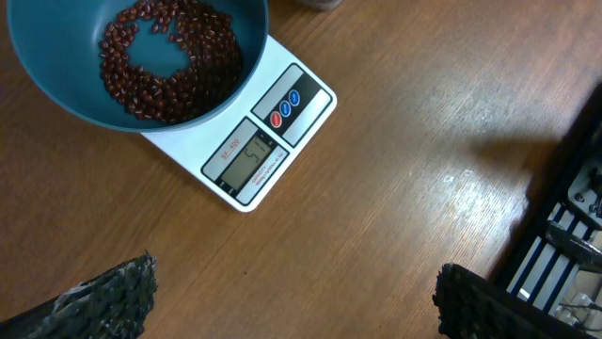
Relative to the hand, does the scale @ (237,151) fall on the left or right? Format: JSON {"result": "left"}
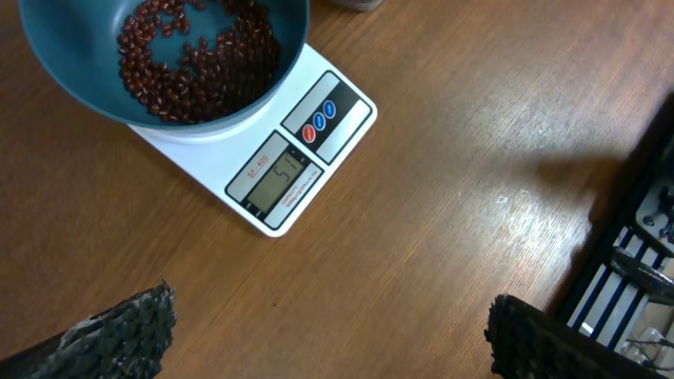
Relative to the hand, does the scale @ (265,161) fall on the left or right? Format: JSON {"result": "left"}
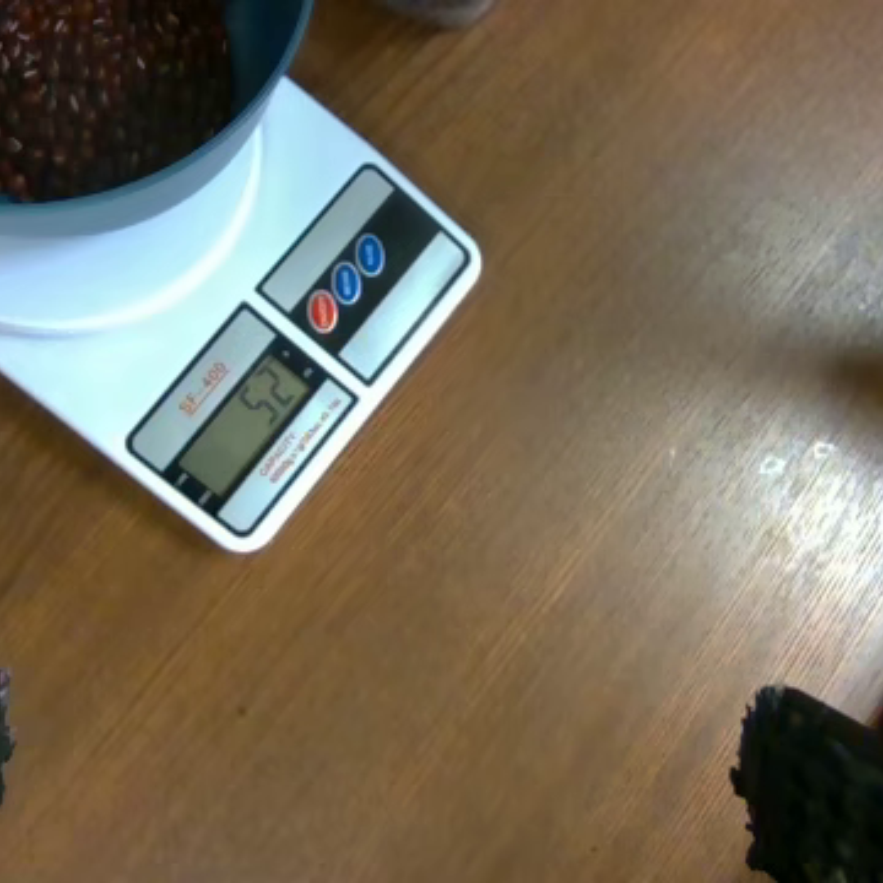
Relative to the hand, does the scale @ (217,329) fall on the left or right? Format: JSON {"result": "left"}
